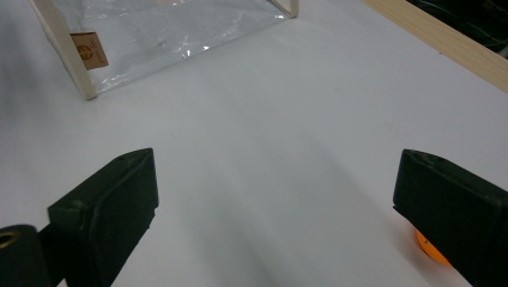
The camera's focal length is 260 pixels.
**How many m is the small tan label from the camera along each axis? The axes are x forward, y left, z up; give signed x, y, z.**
[0.207, 0.131, 0.074]

